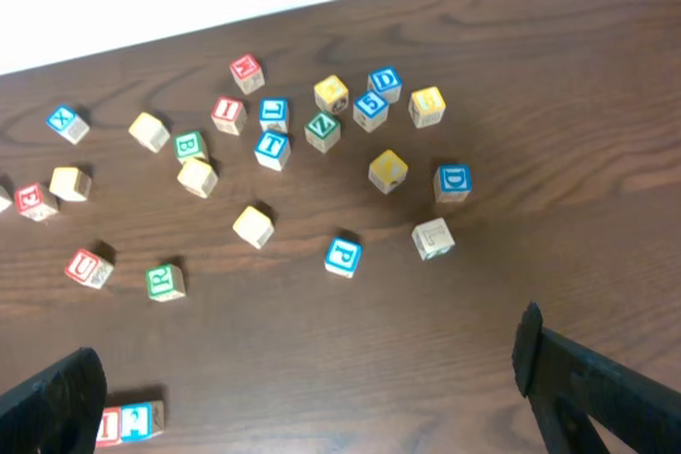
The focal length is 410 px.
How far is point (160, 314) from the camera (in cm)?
44.5
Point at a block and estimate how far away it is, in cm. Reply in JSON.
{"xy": [66, 121], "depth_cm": 50.4}
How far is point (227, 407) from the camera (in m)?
0.409
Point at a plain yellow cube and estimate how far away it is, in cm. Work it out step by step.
Pixel: (387, 168)
Edge pixels: (374, 184), (399, 159)
Apparent size = sqrt((399 - 374)^2 + (184 - 159)^2) = 35 px
Real size ≈ 3.8 cm
Distance = focal length * real size / apparent size = 410 * 3.8 / 35 = 44.5 cm
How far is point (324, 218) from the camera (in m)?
0.465
